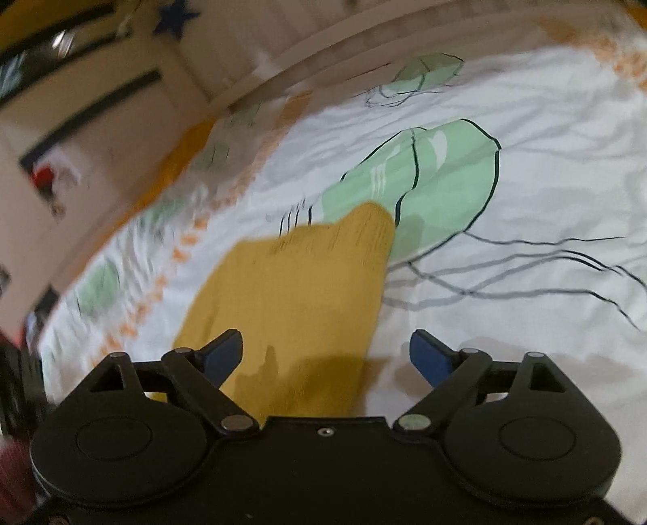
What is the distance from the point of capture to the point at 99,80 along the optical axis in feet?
2.45

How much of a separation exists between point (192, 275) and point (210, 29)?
1135 mm

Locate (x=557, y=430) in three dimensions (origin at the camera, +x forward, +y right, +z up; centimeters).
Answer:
(4.1, 4.8, -3.5)

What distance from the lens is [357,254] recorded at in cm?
23.1

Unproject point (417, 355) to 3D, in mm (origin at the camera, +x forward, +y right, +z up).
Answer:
(121, 38, -40)

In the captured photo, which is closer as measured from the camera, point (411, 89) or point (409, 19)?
point (411, 89)

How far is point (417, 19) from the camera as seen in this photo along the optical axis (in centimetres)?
72.2

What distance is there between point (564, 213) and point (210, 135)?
110.8 centimetres

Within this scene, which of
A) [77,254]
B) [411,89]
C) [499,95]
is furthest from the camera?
[77,254]

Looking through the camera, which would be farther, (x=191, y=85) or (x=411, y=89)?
(x=191, y=85)

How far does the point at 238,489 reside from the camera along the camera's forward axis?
1.47 inches

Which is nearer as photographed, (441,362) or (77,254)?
(441,362)

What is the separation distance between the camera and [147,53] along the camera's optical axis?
0.90 metres

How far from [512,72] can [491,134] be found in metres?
0.24

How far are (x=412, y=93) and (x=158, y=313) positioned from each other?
24.49 inches

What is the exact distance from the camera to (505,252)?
0.18m

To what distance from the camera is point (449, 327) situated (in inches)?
6.79

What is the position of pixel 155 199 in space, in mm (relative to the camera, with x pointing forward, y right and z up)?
(795, -521, 191)

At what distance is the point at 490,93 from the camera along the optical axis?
346 mm

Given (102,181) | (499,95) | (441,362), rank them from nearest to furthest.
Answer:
1. (441,362)
2. (499,95)
3. (102,181)

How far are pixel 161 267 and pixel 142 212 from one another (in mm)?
276

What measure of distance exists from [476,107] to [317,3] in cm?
85.2

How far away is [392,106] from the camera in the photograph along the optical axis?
535 millimetres
